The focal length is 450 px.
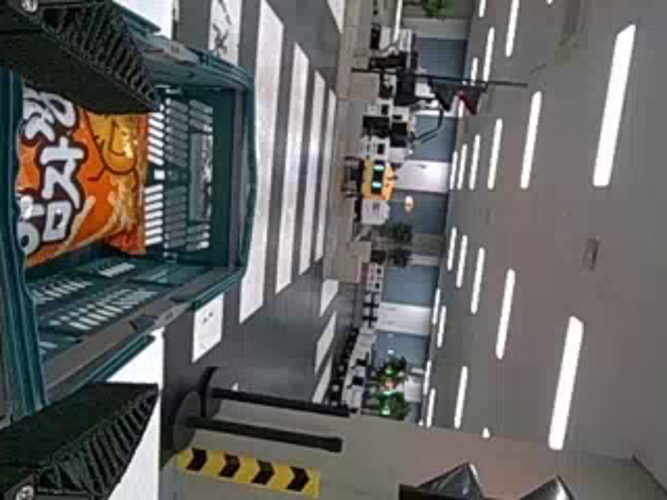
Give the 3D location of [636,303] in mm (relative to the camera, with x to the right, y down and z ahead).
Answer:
(2038, 358, 3035)

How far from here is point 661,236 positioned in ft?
9.333

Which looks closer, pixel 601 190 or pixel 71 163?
pixel 71 163

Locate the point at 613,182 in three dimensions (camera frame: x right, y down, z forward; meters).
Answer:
(2.216, -0.537, 3.567)

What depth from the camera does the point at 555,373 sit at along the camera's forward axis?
14.022 feet

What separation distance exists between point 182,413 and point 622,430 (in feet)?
9.283

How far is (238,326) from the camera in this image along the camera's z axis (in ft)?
10.625

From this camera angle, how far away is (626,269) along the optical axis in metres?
3.226

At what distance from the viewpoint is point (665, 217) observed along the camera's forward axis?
2.835 metres

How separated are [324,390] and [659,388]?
20.604ft

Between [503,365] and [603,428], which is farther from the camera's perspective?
[503,365]

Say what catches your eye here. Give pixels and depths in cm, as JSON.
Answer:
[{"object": "orange bag", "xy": [94, 178], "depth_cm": 35.0}]

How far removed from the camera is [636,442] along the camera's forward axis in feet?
9.350

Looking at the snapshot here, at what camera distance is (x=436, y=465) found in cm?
260.0

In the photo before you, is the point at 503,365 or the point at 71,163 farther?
the point at 503,365

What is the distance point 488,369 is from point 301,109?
484.2 cm

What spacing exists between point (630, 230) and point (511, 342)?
2925mm

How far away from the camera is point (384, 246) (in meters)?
13.306
